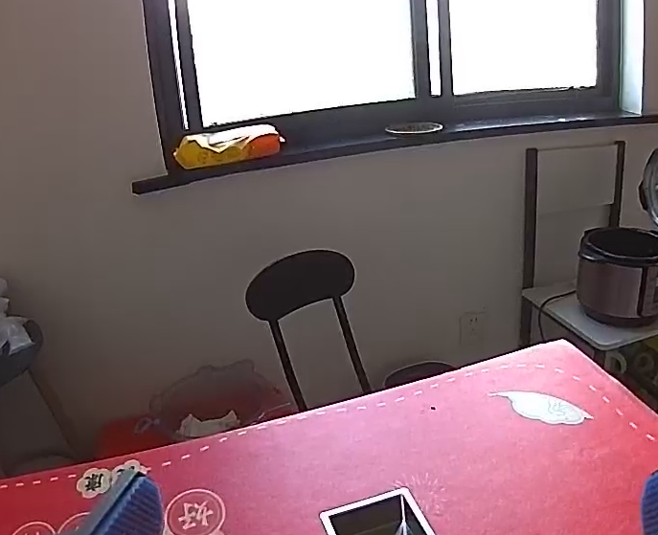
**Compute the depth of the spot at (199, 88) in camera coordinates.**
I'd estimate 1.40 metres.

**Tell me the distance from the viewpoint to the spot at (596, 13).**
Maybe 1.64 metres.

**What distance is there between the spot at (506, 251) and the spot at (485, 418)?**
About 1.02 metres, straight-line.

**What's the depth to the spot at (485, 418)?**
About 0.74 metres from the camera.

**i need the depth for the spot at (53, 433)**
Close to 1.36 metres.

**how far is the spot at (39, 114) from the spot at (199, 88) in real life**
It's about 0.40 metres.

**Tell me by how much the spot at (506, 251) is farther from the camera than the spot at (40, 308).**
My estimate is 0.33 metres.

